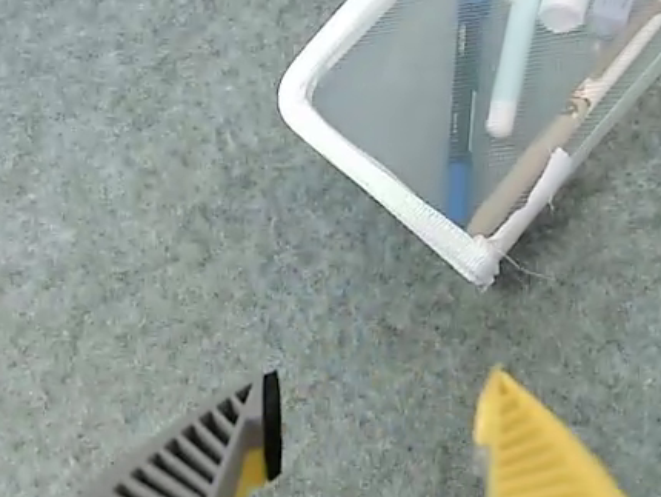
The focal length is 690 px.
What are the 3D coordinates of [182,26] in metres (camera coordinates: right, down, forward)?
(-0.074, -0.110, 0.354)

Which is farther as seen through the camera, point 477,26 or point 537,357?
point 477,26

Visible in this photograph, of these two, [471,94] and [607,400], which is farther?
[471,94]

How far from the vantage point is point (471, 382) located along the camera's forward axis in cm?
28.6

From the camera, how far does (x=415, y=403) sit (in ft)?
0.93

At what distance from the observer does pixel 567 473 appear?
0.335 feet

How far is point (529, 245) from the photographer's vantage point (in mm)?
305

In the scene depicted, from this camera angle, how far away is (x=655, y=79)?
1.076ft

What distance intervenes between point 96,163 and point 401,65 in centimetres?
15.3

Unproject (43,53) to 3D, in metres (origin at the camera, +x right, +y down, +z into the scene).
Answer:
(-0.144, -0.097, 0.354)

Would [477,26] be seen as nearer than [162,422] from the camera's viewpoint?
No

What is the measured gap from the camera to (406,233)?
0.31 meters

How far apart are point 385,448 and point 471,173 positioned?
0.422ft

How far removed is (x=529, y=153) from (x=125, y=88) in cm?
19.5

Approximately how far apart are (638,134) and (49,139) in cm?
27.4

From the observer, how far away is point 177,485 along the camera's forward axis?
0.315ft

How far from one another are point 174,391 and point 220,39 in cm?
17.4

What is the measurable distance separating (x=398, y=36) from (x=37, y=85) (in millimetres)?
179

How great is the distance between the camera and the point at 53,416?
29.2 centimetres

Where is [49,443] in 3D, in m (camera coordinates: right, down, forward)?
(-0.119, 0.083, 0.288)

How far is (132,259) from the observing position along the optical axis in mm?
314
